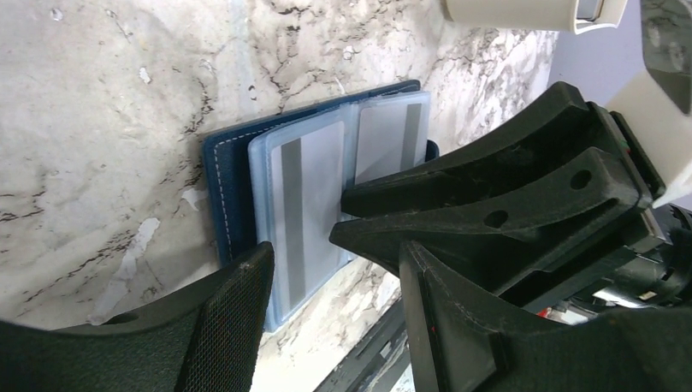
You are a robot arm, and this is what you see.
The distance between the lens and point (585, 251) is 14.2 centimetres.
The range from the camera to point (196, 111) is 12.7 centimetres.
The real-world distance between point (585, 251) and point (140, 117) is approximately 16.6 centimetres.
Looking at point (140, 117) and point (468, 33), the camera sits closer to point (140, 117).
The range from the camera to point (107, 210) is 11.3 centimetres.
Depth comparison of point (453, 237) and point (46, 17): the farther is point (453, 237).
